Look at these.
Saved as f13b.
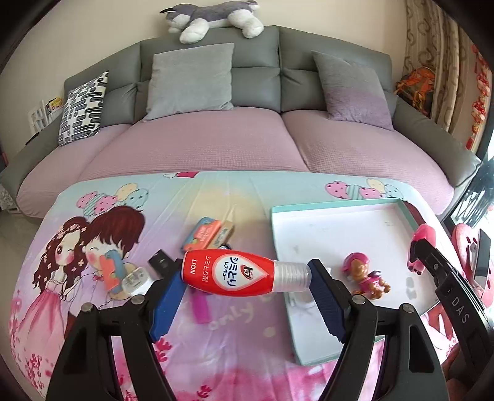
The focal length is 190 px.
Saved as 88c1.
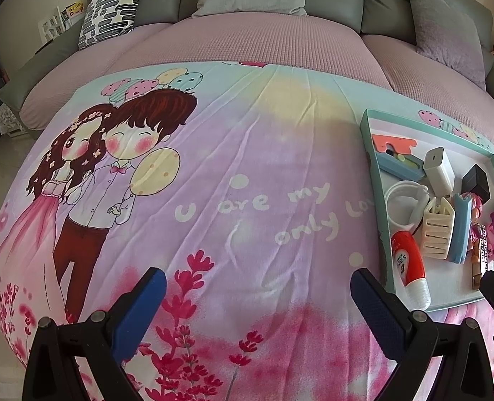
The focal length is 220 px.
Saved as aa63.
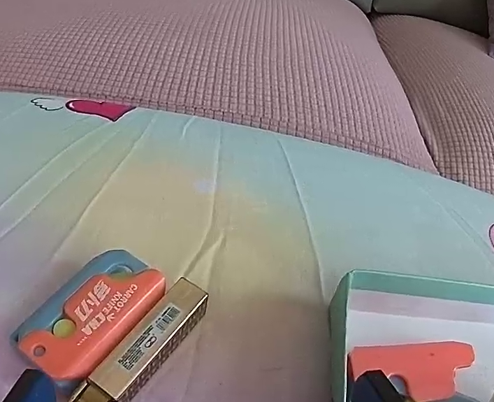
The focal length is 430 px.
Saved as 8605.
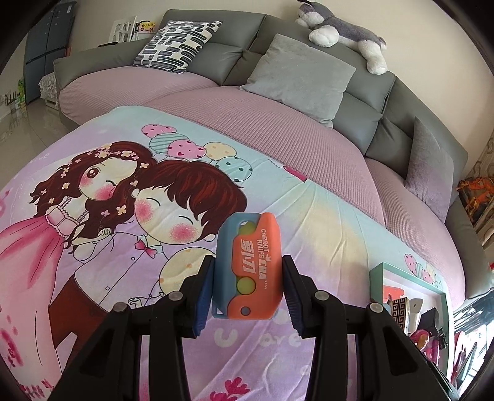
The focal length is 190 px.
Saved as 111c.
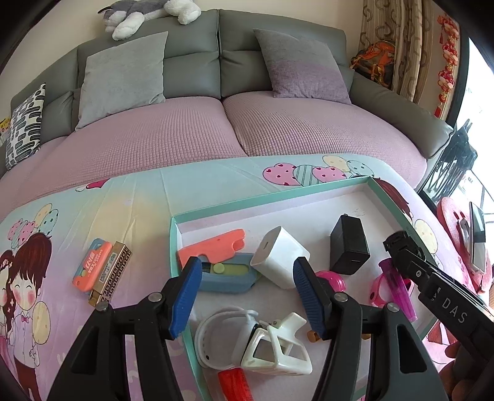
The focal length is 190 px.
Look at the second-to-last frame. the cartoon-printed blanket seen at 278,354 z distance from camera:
15 centimeters.
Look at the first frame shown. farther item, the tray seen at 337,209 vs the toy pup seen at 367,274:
The tray.
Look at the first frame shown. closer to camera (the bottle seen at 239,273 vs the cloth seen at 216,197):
The bottle.
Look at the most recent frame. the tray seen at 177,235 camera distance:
19 centimeters.
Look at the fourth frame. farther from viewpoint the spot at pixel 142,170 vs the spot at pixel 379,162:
The spot at pixel 379,162.
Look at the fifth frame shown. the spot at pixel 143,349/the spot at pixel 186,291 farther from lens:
The spot at pixel 186,291.
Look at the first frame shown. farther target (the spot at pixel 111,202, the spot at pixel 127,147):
The spot at pixel 127,147.
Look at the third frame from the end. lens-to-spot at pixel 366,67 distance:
48 centimeters.
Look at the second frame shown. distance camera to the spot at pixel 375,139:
21 centimeters.
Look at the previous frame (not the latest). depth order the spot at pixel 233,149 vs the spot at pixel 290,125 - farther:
The spot at pixel 290,125.
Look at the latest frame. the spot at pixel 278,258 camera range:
15 centimeters.
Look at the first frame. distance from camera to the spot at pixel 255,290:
10 centimeters.
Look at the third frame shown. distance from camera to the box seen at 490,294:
21 centimeters.
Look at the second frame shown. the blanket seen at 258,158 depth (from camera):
23 centimeters.
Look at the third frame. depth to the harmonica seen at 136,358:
16 centimeters.
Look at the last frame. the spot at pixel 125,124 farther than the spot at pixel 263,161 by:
12 centimeters.
